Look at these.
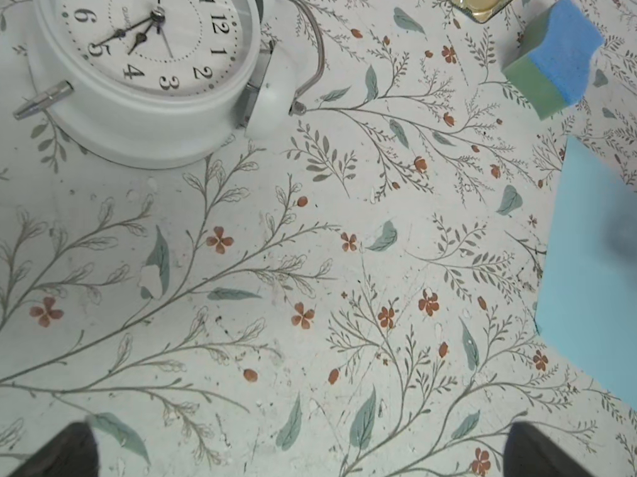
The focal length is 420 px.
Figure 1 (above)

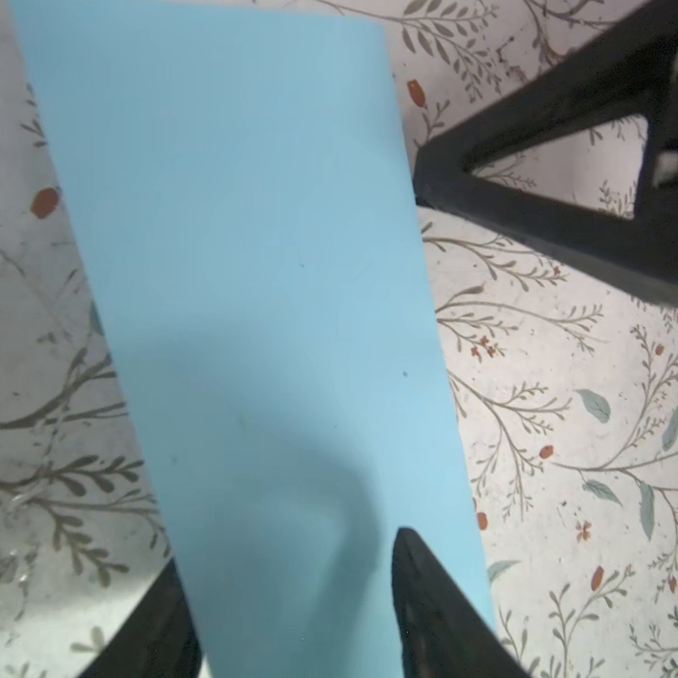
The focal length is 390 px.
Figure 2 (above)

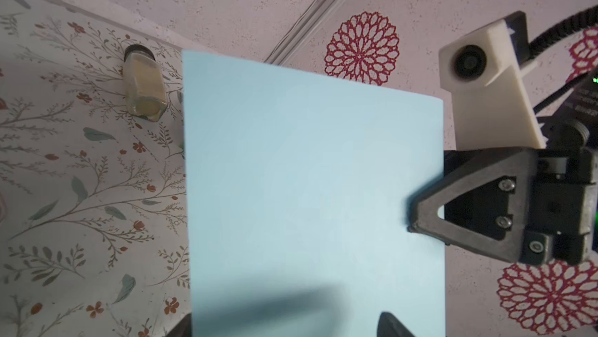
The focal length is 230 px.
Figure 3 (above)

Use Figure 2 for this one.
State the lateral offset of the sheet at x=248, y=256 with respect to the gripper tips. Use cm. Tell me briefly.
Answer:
1.2 cm to the left, roughly.
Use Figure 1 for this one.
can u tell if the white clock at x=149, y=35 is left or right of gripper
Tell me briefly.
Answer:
Hmm, left.
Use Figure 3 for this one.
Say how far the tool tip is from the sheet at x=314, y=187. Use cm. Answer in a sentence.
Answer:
I estimate 5.4 cm.
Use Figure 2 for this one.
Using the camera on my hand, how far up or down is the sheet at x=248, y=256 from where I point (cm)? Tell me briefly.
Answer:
About 6.1 cm up.
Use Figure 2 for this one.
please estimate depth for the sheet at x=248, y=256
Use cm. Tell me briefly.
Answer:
Somewhere near 9.4 cm.
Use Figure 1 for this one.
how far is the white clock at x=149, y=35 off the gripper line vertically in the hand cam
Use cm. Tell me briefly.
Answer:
Estimate: 6.5 cm up.
